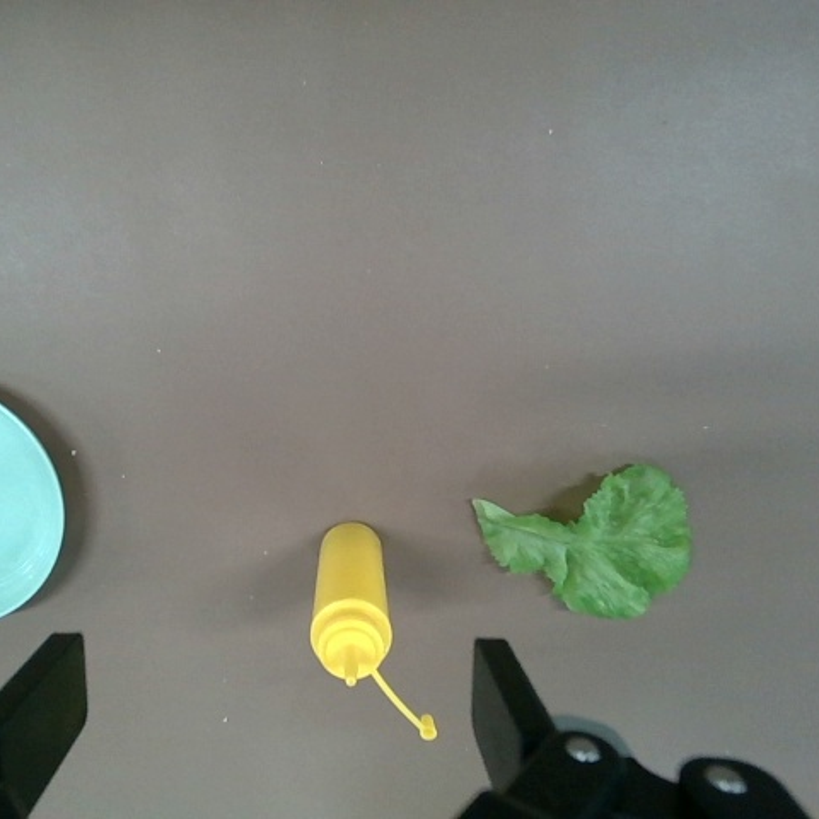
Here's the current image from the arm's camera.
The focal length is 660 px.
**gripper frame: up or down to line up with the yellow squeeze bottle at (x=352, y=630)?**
down

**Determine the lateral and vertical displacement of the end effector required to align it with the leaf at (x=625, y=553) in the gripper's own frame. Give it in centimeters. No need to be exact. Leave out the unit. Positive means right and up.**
24, -9

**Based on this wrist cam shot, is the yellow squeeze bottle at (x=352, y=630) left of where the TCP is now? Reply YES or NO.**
NO

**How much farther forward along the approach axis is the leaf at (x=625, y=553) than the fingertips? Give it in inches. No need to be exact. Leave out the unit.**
13

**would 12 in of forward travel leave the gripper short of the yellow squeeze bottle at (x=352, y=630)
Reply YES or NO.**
NO

